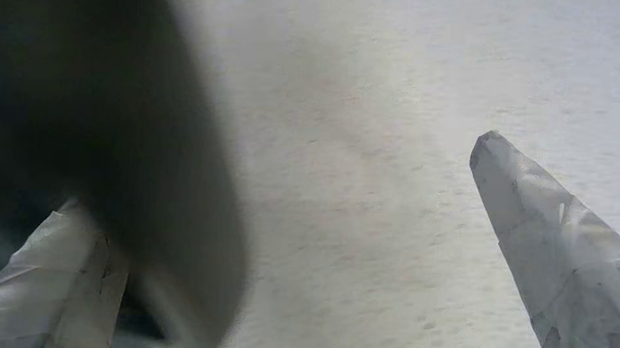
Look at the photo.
- I'd like to know the distance between the point at (428, 174) and the point at (286, 248). (Unit: cm) A rough figure will do. Just the number.
= 10
- Need the camera-distance difference: the point at (608, 35) minus the point at (428, 174). (Unit: cm) A rough figure will do. Just the number.
= 10
- What's the distance from my viewpoint to the point at (450, 327), in cm? A rough figure will do. Just the number.
= 21
- In terms of distance to the camera, which is greater: the point at (468, 29) or the point at (286, 248)?
= point at (468, 29)
- So how far away from us is the point at (393, 82) in this picture, in cm? A rough figure will do. Just the number.
= 33
- How long would a straight line from the point at (393, 82) to the point at (450, 327) be, in cm? A rough figure will do. Just the number.
= 19
